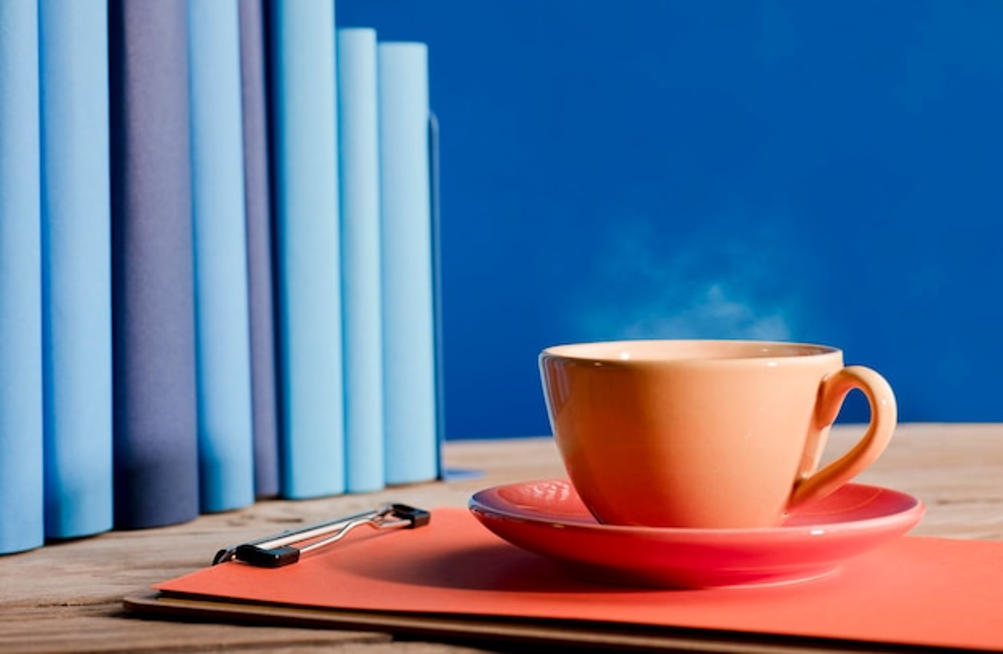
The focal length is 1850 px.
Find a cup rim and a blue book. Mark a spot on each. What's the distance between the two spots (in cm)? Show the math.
Cup rim: at (694, 345), depth ≈ 63.4 cm
Blue book: at (361, 257), depth ≈ 83.6 cm
Offset across the image ≈ 13.5 cm
Depth offset = 83.6 − 63.4 = 20.2 cm
Total distance = √(offset across the image² + depth offset²) = √(13.5² + 20.2²) = 24.3 cm
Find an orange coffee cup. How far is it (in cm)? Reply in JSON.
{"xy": [707, 427], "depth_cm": 55.9}
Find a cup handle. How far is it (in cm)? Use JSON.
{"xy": [864, 446], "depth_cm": 56.0}
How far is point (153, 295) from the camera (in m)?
0.736
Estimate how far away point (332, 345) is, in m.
0.823
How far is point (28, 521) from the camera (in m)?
0.690
